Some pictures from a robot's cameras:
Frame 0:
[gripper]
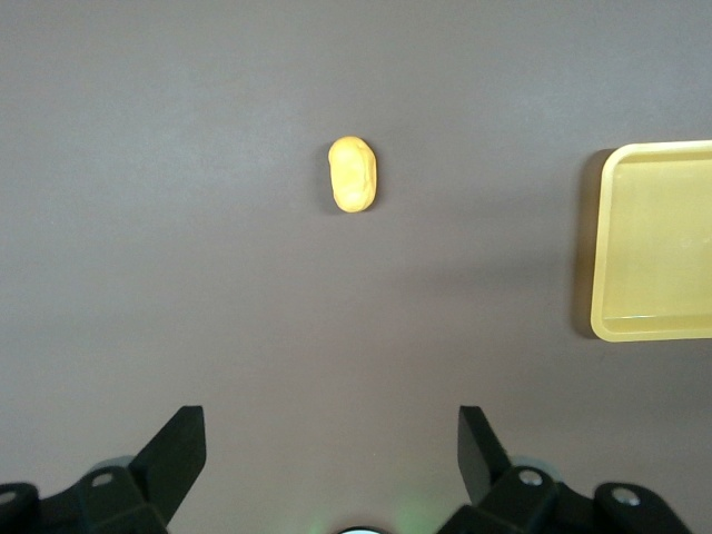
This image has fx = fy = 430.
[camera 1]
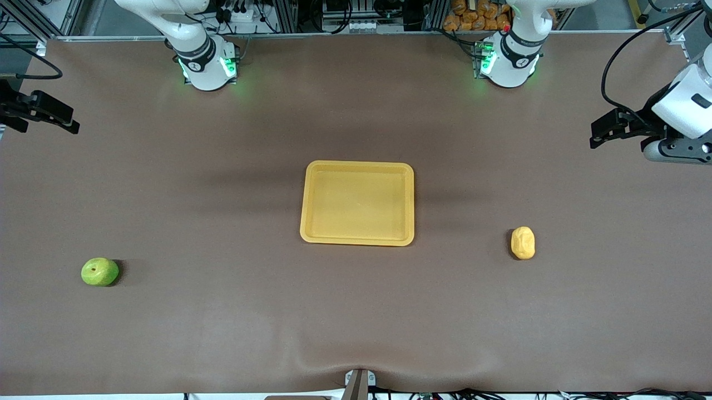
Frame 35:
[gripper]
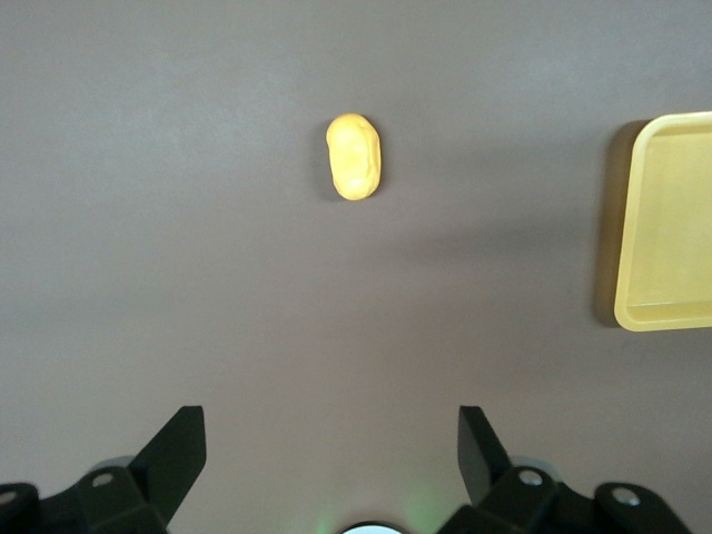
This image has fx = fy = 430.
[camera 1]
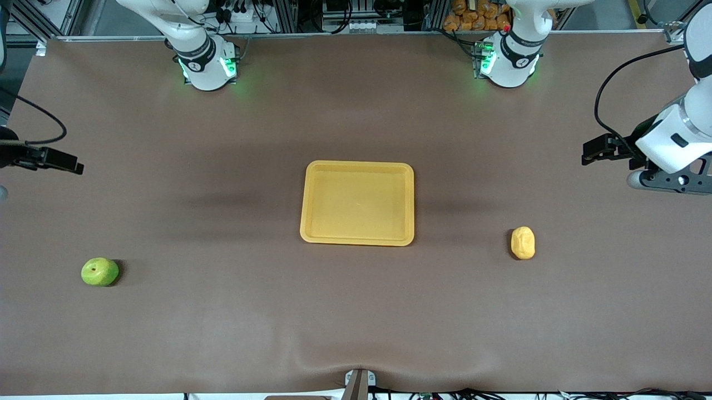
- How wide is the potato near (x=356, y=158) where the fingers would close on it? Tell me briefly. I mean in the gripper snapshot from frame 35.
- The estimated width of the potato near (x=356, y=158) is 55mm.
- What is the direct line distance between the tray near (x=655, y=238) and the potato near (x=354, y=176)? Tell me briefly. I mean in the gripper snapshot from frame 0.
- From the tray near (x=655, y=238) to the potato near (x=354, y=176) it is 415mm.
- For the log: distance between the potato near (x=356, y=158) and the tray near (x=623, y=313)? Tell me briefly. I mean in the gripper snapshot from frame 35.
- From the potato near (x=356, y=158) to the tray near (x=623, y=313) it is 386mm.
